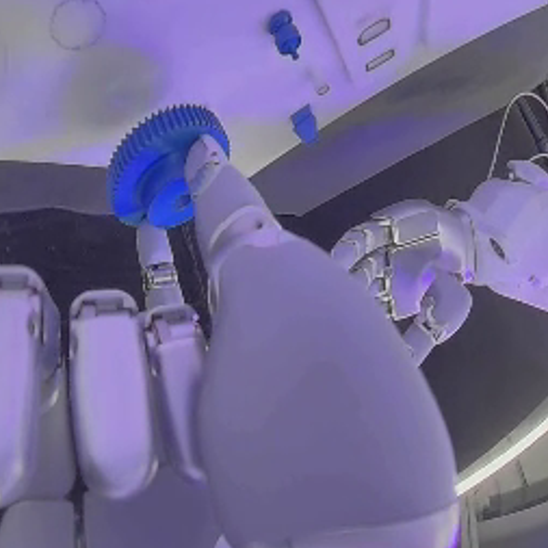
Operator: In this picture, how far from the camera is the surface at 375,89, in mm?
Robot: 257 millimeters
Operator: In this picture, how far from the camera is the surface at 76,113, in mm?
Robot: 127 millimeters
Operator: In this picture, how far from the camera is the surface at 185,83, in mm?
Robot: 154 millimeters
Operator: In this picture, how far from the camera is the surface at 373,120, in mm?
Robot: 338 millimeters
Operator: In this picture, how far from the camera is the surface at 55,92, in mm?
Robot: 106 millimeters
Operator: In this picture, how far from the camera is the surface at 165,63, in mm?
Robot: 133 millimeters
